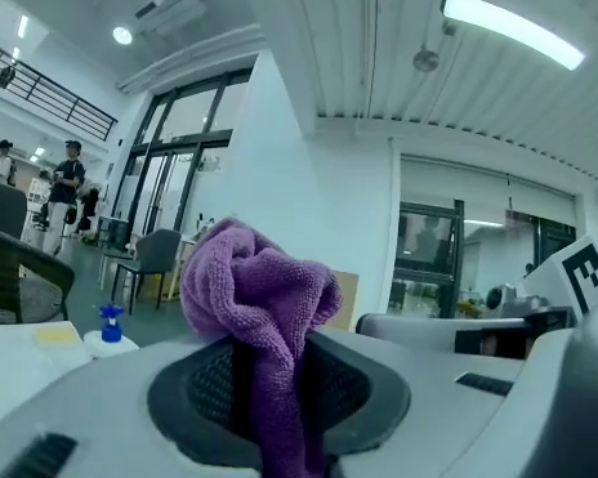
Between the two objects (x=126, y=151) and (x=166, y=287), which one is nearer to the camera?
(x=166, y=287)

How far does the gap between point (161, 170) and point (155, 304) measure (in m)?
2.96

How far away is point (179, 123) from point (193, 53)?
1681 millimetres

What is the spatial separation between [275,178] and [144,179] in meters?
3.18

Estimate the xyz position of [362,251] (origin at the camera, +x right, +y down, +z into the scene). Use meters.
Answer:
(0.722, 0.148, 2.182)

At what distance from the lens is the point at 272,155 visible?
2.54 m

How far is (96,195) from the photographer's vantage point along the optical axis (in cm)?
295.9

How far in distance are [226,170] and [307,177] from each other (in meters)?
1.24

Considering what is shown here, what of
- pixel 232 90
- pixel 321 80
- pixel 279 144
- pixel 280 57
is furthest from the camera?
pixel 232 90

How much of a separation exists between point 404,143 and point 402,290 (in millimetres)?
1830

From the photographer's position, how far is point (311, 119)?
214.4cm

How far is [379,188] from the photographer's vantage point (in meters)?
2.23

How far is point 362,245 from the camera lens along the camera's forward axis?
219.2 cm

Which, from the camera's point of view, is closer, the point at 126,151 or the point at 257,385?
the point at 257,385

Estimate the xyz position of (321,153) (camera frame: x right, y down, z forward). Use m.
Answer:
(0.312, -1.105, 2.409)

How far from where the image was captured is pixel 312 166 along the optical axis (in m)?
2.41

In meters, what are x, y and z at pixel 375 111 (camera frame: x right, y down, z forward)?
(0.992, -1.557, 2.089)

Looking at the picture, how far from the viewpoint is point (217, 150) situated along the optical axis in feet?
10.25

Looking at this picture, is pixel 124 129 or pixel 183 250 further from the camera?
pixel 124 129

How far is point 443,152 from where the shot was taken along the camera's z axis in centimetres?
210.7

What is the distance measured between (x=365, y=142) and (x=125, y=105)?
627.8 cm

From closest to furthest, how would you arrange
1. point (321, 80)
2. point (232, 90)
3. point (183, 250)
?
point (321, 80) → point (183, 250) → point (232, 90)

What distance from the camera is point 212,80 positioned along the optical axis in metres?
3.42
